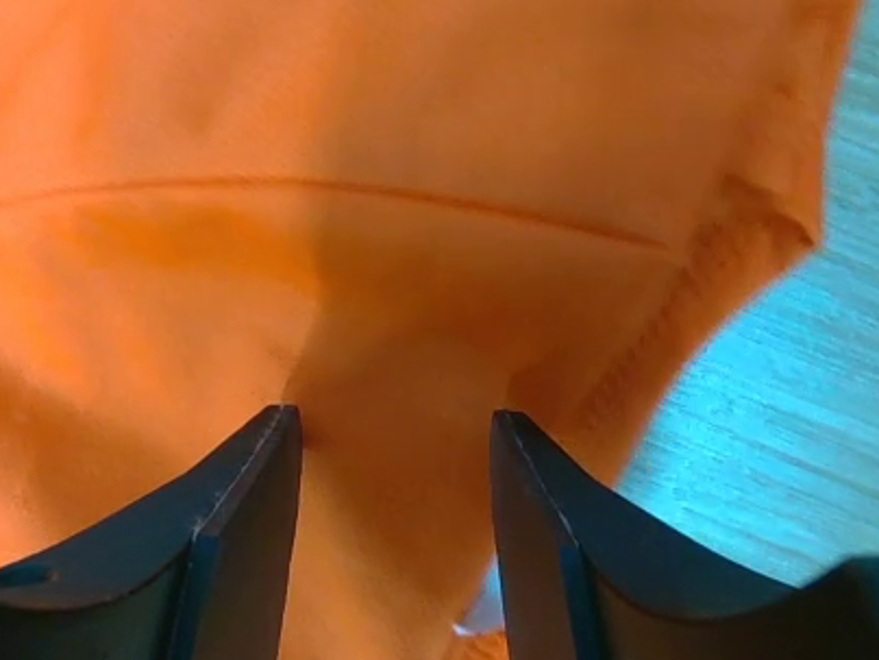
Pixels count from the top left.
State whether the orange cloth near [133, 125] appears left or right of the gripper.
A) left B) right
A)
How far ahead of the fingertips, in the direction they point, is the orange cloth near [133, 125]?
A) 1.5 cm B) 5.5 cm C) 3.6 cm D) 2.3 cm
C)
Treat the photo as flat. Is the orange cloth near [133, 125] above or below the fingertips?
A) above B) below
A)
